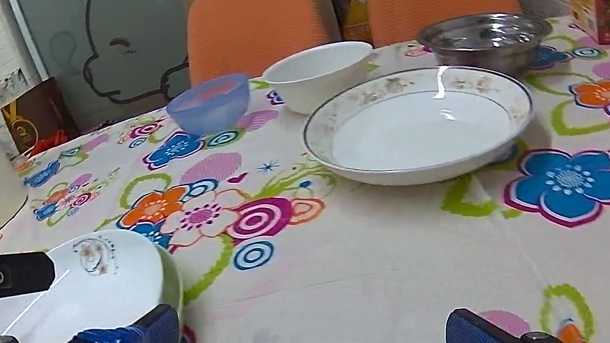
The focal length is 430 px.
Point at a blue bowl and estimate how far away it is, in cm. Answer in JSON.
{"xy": [213, 106], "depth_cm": 42.0}
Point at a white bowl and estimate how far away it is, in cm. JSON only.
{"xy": [413, 127], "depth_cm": 34.5}
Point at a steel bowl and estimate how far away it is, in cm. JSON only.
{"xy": [495, 31], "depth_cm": 40.9}
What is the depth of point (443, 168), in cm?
23.7
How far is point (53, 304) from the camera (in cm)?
26.6
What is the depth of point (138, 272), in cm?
25.0
